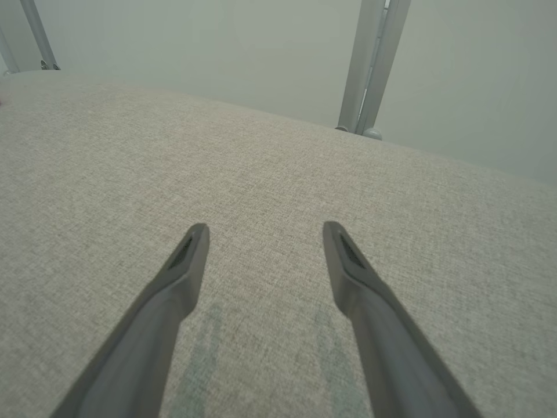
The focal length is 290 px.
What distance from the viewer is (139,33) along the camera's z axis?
2.033 ft

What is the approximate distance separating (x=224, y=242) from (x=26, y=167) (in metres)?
0.18

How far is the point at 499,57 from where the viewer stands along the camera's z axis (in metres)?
0.41

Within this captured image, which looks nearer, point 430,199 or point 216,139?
point 430,199

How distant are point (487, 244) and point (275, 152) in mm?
147

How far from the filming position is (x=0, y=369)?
9.9 cm

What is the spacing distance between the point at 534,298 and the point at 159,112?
1.043 feet

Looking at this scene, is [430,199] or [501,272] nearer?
[501,272]

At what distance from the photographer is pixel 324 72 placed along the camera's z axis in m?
0.52

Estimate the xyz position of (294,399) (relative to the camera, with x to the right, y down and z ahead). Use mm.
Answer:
(6, 68, 103)

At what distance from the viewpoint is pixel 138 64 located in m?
0.67

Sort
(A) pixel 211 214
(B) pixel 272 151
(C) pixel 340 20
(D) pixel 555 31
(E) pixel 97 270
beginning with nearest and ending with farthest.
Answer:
(E) pixel 97 270 → (A) pixel 211 214 → (B) pixel 272 151 → (D) pixel 555 31 → (C) pixel 340 20

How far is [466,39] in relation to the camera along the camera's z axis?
41.7cm

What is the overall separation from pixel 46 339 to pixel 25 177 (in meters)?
0.14

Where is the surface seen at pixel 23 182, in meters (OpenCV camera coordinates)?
(-0.183, -0.019, 0.187)

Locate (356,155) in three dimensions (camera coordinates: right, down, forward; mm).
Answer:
(61, -42, 230)

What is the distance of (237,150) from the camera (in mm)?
229

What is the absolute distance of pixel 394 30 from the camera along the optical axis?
446 mm

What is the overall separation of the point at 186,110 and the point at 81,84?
188 millimetres

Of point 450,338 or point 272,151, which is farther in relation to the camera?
point 272,151

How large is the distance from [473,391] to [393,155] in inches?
6.54

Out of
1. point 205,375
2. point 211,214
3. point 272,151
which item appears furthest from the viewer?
point 272,151

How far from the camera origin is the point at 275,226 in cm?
16.3
